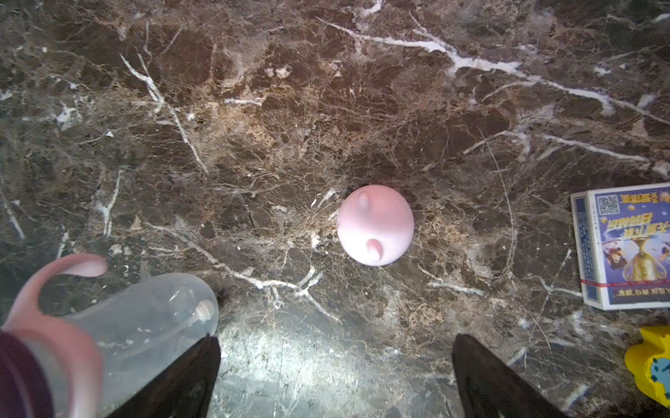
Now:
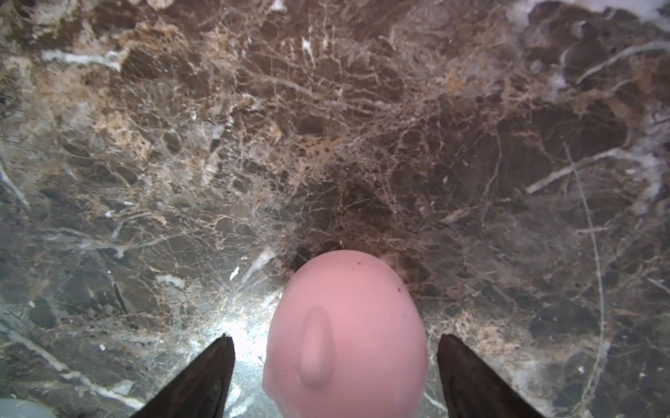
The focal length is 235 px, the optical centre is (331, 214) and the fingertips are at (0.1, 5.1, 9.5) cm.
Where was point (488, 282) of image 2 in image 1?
[448, 201]
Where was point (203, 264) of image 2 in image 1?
[297, 198]
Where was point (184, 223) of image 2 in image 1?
[288, 177]
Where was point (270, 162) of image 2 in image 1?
[333, 145]
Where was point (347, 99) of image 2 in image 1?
[371, 114]
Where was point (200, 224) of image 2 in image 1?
[296, 177]
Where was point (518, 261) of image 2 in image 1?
[463, 189]
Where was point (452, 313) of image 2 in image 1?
[430, 219]
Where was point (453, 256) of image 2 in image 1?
[428, 188]
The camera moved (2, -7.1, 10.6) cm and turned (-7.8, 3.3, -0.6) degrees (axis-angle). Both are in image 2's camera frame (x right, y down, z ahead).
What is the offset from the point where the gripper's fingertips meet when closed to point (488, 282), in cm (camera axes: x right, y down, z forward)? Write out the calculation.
Same point in image 1: (448, 201)
Lens distortion: small
Without the rotation = (448, 201) rotated by (7.8, -3.3, 0.6) degrees = (434, 170)
Parallax in y = 170 - 282 = -112 px
Pixels from centre = 170 - 214 = -44 px
Depth = (focal length * move down - pixels from centre * move ahead) / parallax = (235 * (-7.1) - (-44) * 10.6) / (-112) = (-1668.5 - (-466.4)) / (-112) = -1202.1 / (-112) = 10.7 cm
Right of the camera ≈ 7.2 cm
Down from the camera ≈ 2.9 cm
From the fingertips = (right, down, depth) - fingertips = (7.2, 2.9, 10.7) - (0.1, 5.1, 9.5) = (7.1, -2.2, 1.2) cm
Is that point where the fingertips would close? no
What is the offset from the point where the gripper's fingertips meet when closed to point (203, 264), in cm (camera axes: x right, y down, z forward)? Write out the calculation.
Same point in image 1: (297, 198)
Lens distortion: small
Without the rotation = (297, 198) rotated by (7.8, -3.3, 0.6) degrees = (283, 165)
Parallax in y = 165 - 264 = -99 px
Pixels from centre = 165 - 214 = -49 px
Depth = (focal length * move down - pixels from centre * move ahead) / parallax = (235 * (-7.1) - (-49) * 10.6) / (-99) = (-1668.5 - (-519.4)) / (-99) = -1149.1 / (-99) = 11.6 cm
Right of the camera ≈ -6.3 cm
Down from the camera ≈ 2.3 cm
From the fingertips = (right, down, depth) - fingertips = (-6.3, 2.3, 11.6) - (0.1, 5.1, 9.5) = (-6.4, -2.8, 2.1) cm
Is that point where the fingertips would close? no
